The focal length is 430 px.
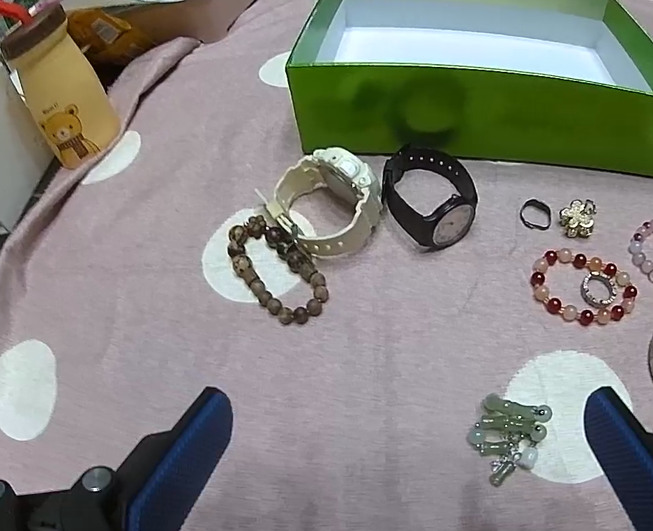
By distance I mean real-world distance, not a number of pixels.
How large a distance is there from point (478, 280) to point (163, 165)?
24.8cm

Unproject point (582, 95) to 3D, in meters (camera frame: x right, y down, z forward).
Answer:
(0.150, -0.105, 0.211)

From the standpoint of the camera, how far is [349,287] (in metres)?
0.235

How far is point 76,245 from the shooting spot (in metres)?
0.285

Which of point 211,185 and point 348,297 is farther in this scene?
point 211,185

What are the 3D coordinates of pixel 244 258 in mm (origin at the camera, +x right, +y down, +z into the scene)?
(-47, -4, 244)

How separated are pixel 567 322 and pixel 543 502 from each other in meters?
0.098

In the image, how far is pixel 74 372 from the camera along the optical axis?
0.746 ft

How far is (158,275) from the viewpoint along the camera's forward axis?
0.845 feet

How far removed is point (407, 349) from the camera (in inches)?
8.28

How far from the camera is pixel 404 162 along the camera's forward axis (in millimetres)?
268

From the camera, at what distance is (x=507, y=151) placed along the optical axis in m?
0.263

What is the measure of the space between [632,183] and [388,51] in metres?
0.247

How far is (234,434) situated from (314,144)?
0.193 meters

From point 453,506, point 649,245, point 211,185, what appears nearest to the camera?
point 453,506

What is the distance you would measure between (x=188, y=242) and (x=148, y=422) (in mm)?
116

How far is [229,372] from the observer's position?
0.216 metres

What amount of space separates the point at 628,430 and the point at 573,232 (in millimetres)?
183

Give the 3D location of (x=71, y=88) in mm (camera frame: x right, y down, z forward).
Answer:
(-220, -143, 291)

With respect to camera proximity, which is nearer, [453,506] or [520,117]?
[453,506]

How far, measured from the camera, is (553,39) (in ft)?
1.169

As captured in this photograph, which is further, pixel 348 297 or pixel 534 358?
pixel 348 297

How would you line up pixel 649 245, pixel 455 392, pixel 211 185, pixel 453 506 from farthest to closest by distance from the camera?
pixel 211 185 → pixel 649 245 → pixel 455 392 → pixel 453 506
